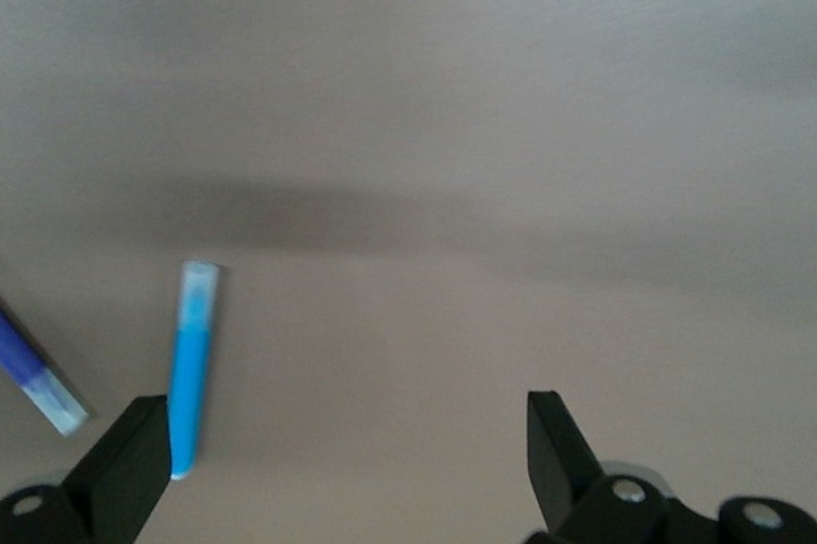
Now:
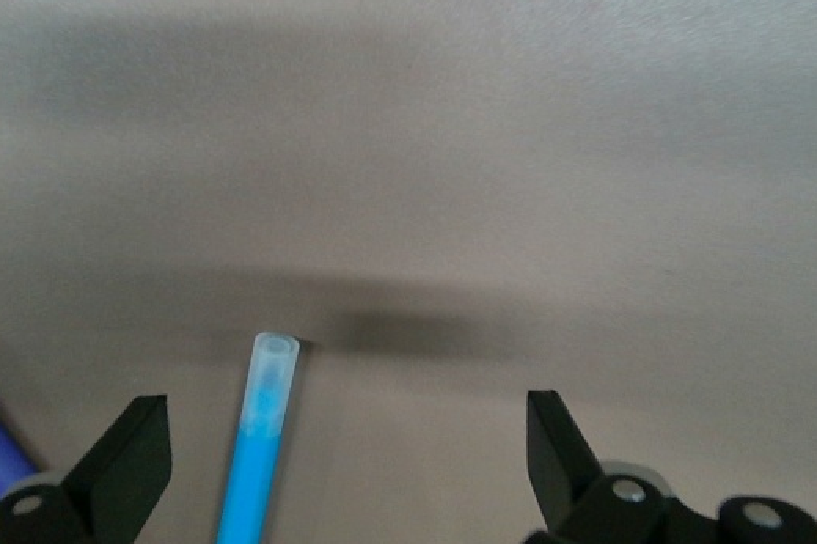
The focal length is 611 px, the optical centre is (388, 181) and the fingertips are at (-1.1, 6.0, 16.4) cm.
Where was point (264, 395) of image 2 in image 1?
[194, 303]
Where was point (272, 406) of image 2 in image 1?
[200, 311]
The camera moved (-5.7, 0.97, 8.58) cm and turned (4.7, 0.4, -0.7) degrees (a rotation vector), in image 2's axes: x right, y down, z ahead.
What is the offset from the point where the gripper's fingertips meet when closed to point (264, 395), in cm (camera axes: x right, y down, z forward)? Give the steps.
Match in image 1: (194, 303)
Lens distortion: small
Without the rotation = (194, 303) rotated by (-4.7, -0.4, 0.7) degrees = (184, 354)
Shift in x = 184 - 264 = -80 px
Pixels from centre = 184 - 388 = -204 px
Depth = (focal length · move right - pixels from centre · move ahead) / shift = (611 · (-5.7) - (-204) · 8.58) / (-80) = (-3482.7 - (-1750.32)) / (-80) = -1732.38 / (-80) = 21.7 cm
Right of the camera = (x - centre x) · depth / focal length = (264 - 388) · 21.7 / 611 = -4.4 cm
Down from the camera = (y - centre y) · depth / focal length = (395 - 181) · 21.7 / 611 = 7.6 cm
Offset = (right, down, depth) - fingertips = (-4.4, 7.6, 21.7) - (-1.1, 6.0, 16.4) = (-3.3, 1.6, 5.3) cm
Is that point where the fingertips would close? no
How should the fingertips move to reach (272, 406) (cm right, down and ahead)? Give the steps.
Match in image 1: (200, 311)
Lens distortion: small
Without the rotation = (200, 311) rotated by (-4.7, -0.4, 0.7) degrees = (189, 362)
Shift in x = 189 - 272 = -83 px
Pixels from centre = 189 - 388 = -199 px
Depth = (focal length · move right - pixels from centre · move ahead) / shift = (611 · (-5.7) - (-199) · 8.58) / (-83) = (-3482.7 - (-1707.42)) / (-83) = -1775.28 / (-83) = 21.4 cm
Right of the camera = (x - centre x) · depth / focal length = (272 - 388) · 21.4 / 611 = -4.1 cm
Down from the camera = (y - centre y) · depth / focal length = (406 - 181) · 21.4 / 611 = 7.9 cm
Offset = (right, down, depth) - fingertips = (-4.1, 7.9, 21.4) - (-1.1, 6.0, 16.4) = (-3.0, 1.9, 5.0) cm
Is that point where the fingertips would close? no
